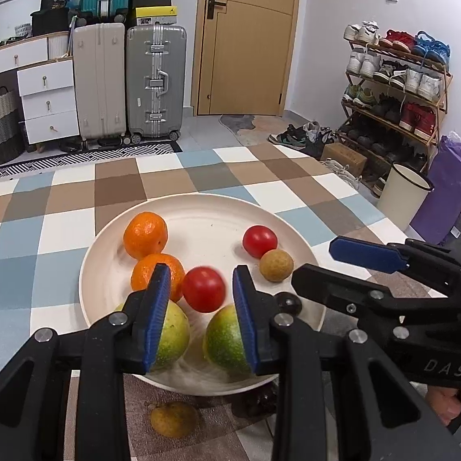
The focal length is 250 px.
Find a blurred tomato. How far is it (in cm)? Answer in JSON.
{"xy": [203, 289], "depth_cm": 14.3}
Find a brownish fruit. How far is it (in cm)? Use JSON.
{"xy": [173, 419], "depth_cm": 9.9}
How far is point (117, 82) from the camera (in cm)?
123.8
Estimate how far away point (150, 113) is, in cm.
139.1
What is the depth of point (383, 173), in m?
1.179
